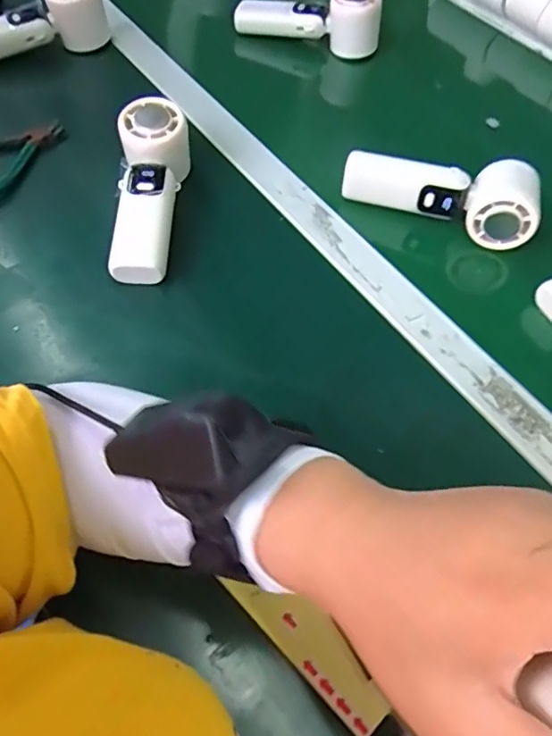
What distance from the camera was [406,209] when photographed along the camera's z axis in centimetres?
49.8

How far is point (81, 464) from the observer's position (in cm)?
27.7

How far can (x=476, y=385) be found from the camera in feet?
1.341

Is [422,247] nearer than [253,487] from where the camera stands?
No

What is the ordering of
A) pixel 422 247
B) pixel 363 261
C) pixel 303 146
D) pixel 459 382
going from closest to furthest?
1. pixel 459 382
2. pixel 363 261
3. pixel 422 247
4. pixel 303 146

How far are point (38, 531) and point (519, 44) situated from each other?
30.60 inches

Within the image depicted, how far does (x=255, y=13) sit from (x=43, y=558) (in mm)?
629

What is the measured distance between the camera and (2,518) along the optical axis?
0.225 m

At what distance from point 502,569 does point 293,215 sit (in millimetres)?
397

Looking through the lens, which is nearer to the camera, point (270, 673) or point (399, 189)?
point (270, 673)

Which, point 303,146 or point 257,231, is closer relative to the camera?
point 257,231

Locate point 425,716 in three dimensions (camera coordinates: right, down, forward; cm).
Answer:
(4.3, 10.0, 16.2)

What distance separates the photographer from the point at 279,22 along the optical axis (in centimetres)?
64.4

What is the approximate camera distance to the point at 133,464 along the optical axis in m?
0.223

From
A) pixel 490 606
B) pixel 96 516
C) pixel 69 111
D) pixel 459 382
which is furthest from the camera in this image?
pixel 69 111

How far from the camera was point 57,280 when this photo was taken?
44.7cm

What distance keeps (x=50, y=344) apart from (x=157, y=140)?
188 mm

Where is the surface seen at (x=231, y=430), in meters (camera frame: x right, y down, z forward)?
(-0.015, 0.021, 0.193)

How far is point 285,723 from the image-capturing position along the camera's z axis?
0.290 m

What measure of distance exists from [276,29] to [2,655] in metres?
0.676

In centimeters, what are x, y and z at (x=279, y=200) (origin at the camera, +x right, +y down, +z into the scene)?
(0.3, -14.9, 50.5)

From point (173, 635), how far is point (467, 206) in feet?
1.309

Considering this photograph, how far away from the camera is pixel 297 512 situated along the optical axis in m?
0.208
